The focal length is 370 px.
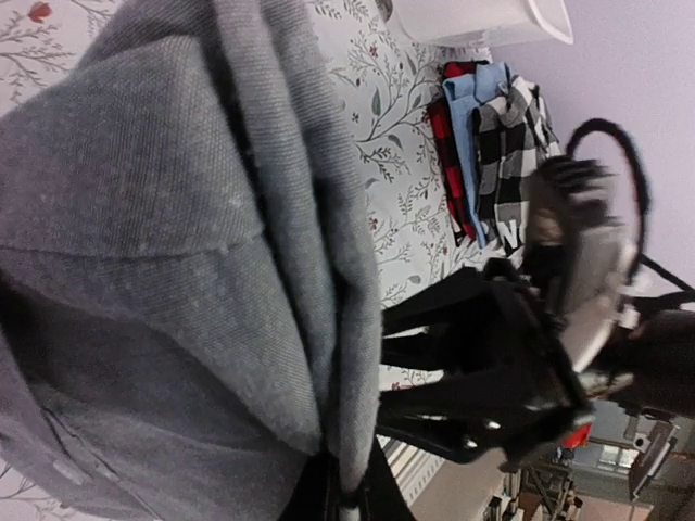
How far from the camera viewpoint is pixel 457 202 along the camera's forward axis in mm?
441

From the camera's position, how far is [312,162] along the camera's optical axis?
66 mm

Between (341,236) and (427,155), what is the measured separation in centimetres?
37.5

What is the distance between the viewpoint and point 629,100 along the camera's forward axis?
490 mm

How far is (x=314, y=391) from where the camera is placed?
0.073 meters

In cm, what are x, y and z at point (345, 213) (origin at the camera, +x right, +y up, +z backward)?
(0.0, 0.8, -7.1)

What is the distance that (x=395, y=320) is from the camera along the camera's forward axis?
0.163 metres

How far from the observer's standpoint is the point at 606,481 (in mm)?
2993

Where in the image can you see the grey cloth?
(185, 270)

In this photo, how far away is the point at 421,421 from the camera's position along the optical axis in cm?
15.4

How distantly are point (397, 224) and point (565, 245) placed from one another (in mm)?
274

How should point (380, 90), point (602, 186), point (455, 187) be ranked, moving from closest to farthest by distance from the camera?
point (602, 186), point (380, 90), point (455, 187)

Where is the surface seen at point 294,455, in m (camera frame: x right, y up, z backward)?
(-0.012, -0.047, -0.077)

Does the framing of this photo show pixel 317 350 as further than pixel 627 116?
No

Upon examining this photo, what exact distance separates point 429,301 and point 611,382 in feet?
0.390

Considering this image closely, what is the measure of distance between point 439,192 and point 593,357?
0.311 metres

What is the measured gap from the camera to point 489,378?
0.134 meters

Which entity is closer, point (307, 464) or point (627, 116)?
point (307, 464)
